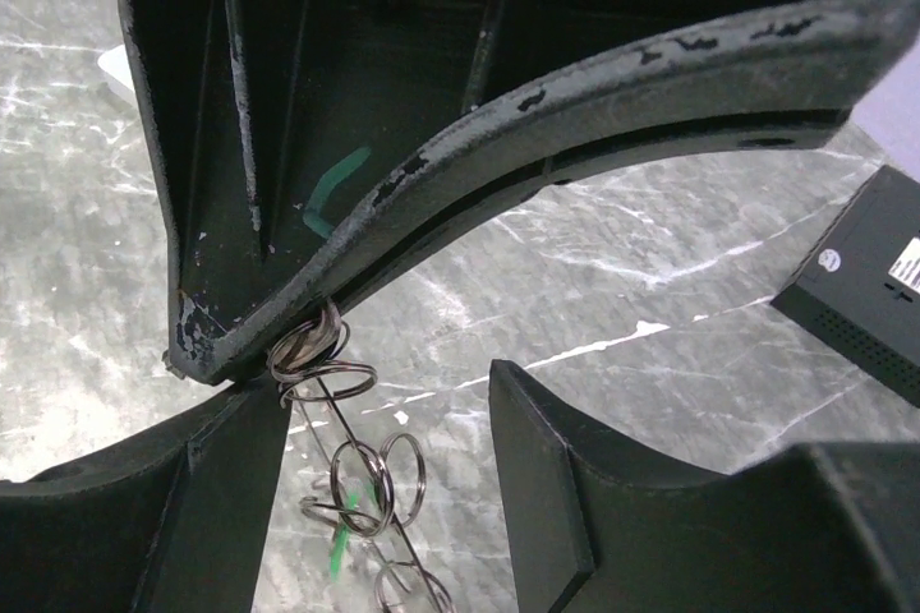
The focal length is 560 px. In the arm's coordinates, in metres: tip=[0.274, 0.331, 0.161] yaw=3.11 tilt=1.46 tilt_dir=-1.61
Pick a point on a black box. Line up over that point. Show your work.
Black box: pixel (863, 293)
Spot straight below the gripper: (391, 373)
Gap right in the picture: about 0.294 m
Gap up in the picture: about 0.127 m
Picture right, in the arm's axes = (cos(yaw), sin(yaw)) = (cos(3.11), sin(3.11)) = (-1.000, 0.032)
Picture up, in the arm's axes = (-sin(yaw), cos(yaw)) = (-0.032, -1.000)
Move = gap right * picture right + gap up * picture up = 0.294 * (-1.000, 0.032) + 0.127 * (-0.032, -1.000) = (-0.298, -0.118) m
Goal = tip + move = (0.274, 0.331) + (-0.298, -0.118) = (-0.024, 0.213) m
Length of the move = sqrt((-0.298)^2 + (-0.118)^2) = 0.321 m
Lined up already (within 0.02 m)? 0.321 >= 0.02, so no
